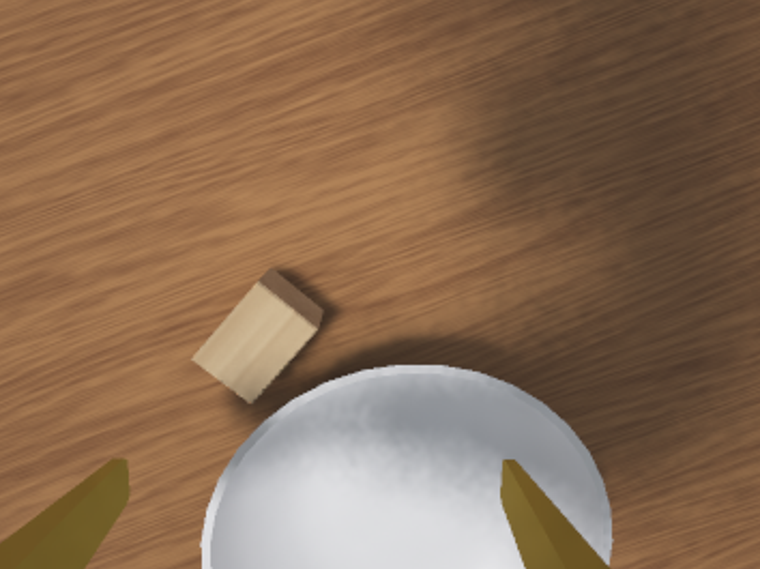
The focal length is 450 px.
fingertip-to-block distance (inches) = 1.9
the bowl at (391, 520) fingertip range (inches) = 3.0
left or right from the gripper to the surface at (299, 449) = left
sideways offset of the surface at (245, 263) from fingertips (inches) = 1.2 left
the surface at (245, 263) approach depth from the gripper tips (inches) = 1.9
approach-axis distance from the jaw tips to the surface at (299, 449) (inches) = 1.6
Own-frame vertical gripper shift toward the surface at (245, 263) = up
